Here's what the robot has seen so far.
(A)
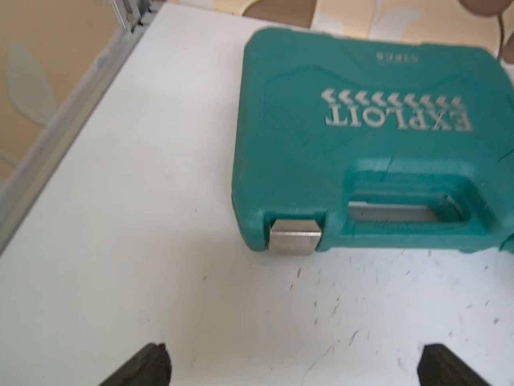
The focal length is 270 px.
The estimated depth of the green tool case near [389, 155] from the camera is 17 centimeters.
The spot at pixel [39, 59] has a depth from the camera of 30 centimeters.
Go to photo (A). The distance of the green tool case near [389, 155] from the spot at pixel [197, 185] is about 15 centimeters.
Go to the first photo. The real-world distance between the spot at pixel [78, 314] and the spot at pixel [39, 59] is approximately 25 centimeters.
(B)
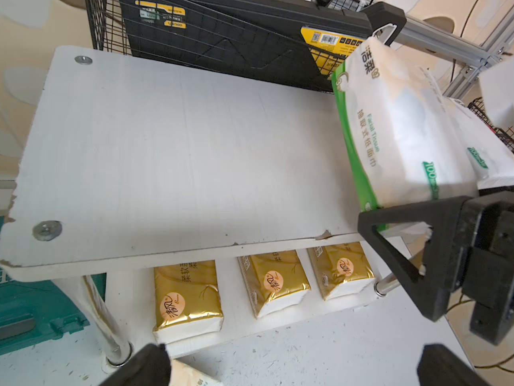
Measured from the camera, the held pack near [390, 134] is 18 centimeters away.
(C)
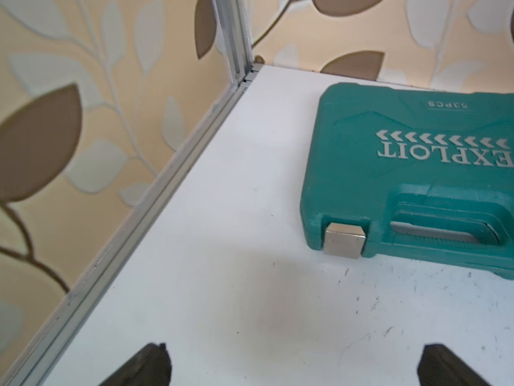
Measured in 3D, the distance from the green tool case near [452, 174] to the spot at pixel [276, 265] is 17 centimeters.
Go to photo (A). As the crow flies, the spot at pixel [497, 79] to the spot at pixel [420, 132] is 11 centimeters.
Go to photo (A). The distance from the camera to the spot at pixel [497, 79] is 21 centimeters.
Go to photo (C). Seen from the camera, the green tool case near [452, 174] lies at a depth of 21 centimeters.
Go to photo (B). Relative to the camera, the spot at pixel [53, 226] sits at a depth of 16 centimeters.
